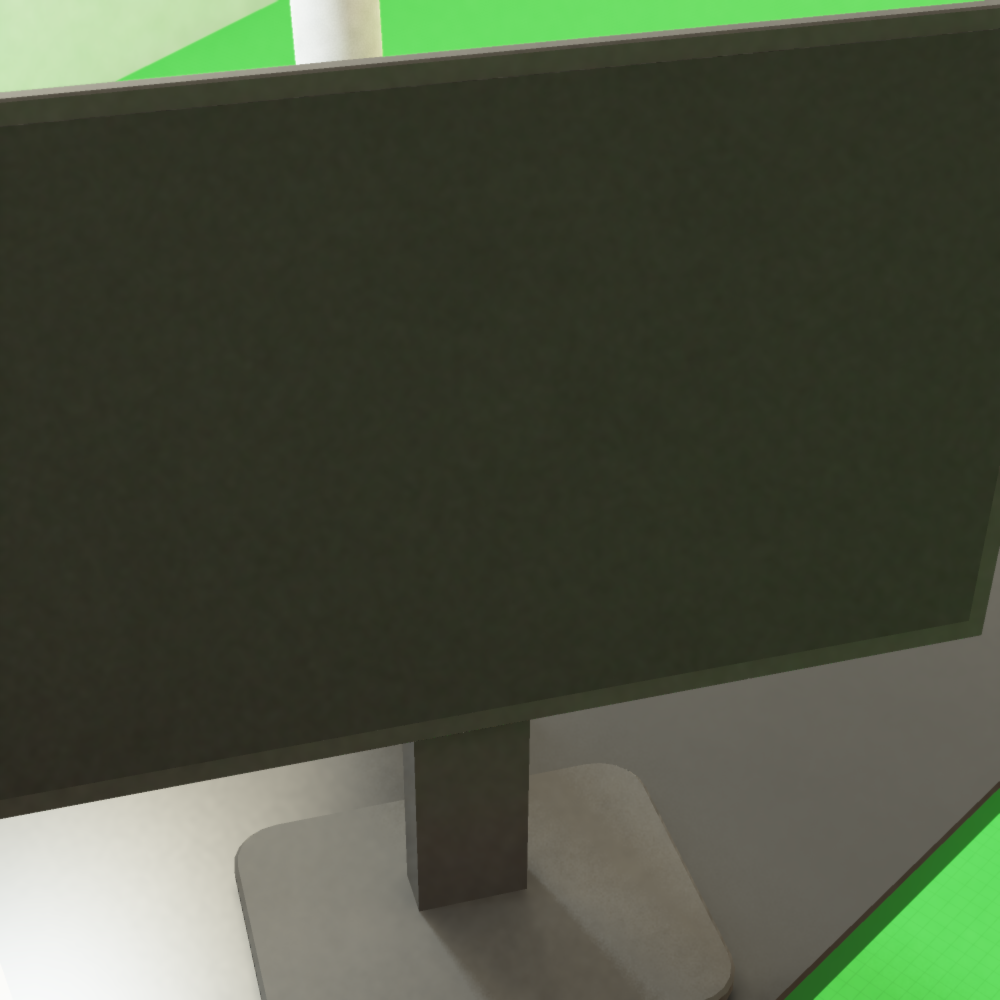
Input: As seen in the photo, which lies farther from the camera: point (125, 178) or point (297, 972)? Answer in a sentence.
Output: Point (297, 972) is the more distant one.
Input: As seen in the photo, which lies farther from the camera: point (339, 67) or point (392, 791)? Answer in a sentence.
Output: Point (392, 791) is the more distant one.
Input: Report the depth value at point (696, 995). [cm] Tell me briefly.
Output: Maybe 80.2 centimetres.
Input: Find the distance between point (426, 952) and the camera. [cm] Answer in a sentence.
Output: Point (426, 952) sits about 82.2 centimetres away.
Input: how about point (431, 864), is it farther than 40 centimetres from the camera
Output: yes
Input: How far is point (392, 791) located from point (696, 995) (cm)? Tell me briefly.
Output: Around 20.8 centimetres, point to point.
